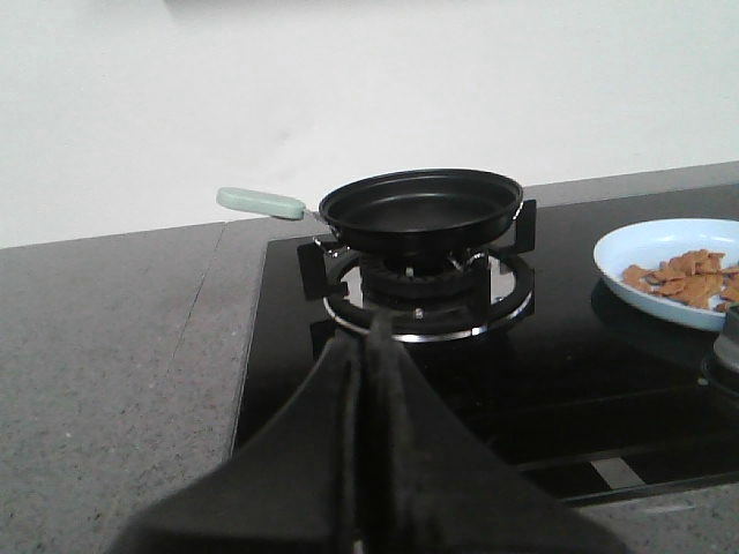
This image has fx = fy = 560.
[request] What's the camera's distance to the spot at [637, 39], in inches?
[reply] 27.5 in.
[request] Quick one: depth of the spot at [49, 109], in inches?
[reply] Roughly 25.9 in.
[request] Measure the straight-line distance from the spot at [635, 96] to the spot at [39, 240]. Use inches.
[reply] It comes to 30.5 in.
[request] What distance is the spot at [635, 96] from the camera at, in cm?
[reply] Around 72.7 cm.
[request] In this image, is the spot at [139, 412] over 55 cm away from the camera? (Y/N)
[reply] N.
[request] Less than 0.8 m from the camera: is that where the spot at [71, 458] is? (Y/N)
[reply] Y.
